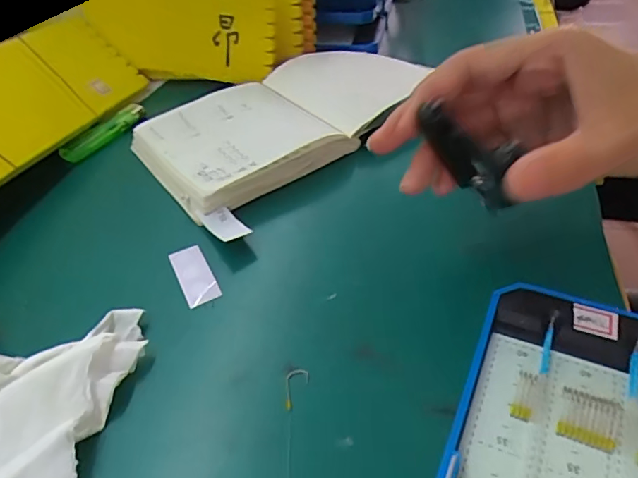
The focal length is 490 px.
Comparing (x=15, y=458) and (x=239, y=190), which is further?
(x=239, y=190)

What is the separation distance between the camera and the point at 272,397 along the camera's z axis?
219 mm

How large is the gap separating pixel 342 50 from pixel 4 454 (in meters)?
0.42

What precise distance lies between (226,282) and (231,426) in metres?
0.09

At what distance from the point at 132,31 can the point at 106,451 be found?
0.37 metres

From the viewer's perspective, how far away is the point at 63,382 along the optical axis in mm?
208

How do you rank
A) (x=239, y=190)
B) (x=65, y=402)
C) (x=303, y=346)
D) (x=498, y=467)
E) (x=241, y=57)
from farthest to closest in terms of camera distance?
1. (x=241, y=57)
2. (x=239, y=190)
3. (x=303, y=346)
4. (x=65, y=402)
5. (x=498, y=467)

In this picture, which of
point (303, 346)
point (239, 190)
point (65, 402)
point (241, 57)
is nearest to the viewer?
point (65, 402)

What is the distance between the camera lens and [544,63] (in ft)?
0.66

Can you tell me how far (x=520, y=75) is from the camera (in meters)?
0.21

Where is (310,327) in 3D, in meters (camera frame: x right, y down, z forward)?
(-0.004, 0.046, 0.250)

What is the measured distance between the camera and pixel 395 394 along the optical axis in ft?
0.71

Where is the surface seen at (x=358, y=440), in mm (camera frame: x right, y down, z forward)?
(17, 84, 202)

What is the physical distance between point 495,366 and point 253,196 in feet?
0.60

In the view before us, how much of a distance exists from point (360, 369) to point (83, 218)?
1.075 feet

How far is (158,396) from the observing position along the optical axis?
228 mm

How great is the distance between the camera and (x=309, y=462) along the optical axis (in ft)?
0.65

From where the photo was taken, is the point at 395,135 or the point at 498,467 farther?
the point at 395,135

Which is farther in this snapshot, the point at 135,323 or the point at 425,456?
the point at 135,323

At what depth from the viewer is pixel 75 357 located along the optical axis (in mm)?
214

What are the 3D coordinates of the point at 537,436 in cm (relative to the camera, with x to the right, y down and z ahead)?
(8.6, 7.8, 19.2)

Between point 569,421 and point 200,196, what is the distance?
0.749 feet

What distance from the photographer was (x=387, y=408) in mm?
212
